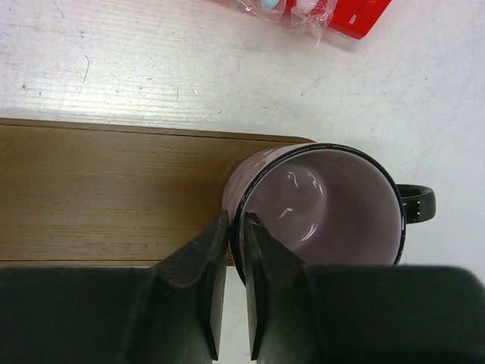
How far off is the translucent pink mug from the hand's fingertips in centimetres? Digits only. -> 9.7
